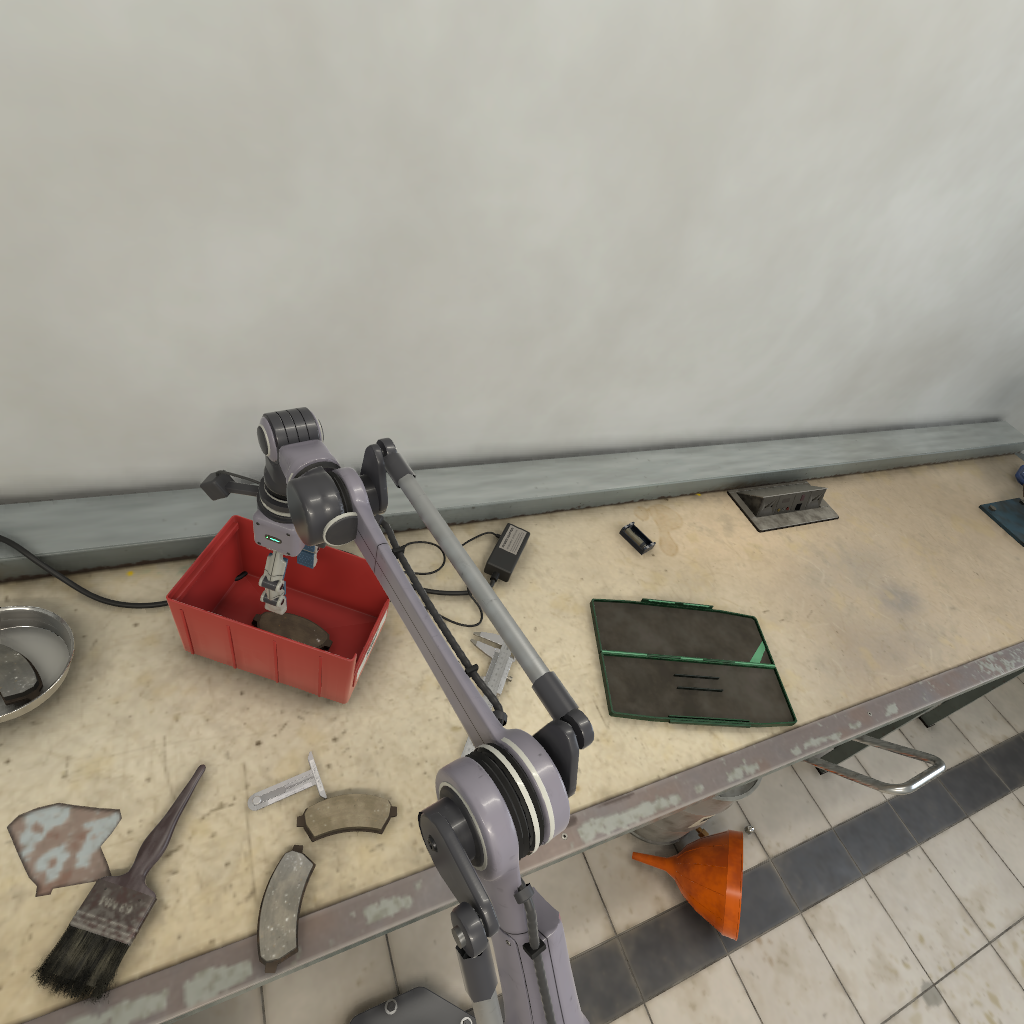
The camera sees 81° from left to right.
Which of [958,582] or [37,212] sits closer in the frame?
[37,212]

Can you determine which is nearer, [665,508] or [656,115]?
[656,115]

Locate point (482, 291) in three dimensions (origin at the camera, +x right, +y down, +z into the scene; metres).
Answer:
(-0.043, -0.321, 0.865)

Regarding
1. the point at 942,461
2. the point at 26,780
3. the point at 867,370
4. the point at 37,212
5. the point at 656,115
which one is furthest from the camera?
the point at 942,461

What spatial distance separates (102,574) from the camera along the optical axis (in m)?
0.834

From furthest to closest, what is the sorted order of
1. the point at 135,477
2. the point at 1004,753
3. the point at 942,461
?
the point at 1004,753
the point at 942,461
the point at 135,477

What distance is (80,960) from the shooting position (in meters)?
0.556

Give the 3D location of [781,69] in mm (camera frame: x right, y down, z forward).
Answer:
(356, -584, 783)

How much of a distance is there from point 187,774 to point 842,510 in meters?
1.392

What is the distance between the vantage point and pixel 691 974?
1.466 metres

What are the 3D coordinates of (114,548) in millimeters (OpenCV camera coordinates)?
(-549, 50, 820)

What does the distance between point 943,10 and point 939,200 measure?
345 millimetres

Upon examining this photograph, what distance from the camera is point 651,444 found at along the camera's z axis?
130.2 cm

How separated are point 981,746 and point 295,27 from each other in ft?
9.360

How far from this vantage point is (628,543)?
3.748 ft

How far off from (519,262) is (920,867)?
83.49 inches

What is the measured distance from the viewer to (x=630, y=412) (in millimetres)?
1194

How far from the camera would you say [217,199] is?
65.7 cm

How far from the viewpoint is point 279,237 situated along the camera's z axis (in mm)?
709

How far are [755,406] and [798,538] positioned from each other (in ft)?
1.014

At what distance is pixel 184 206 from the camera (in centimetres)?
65.0

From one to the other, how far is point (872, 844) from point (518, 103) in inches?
85.35
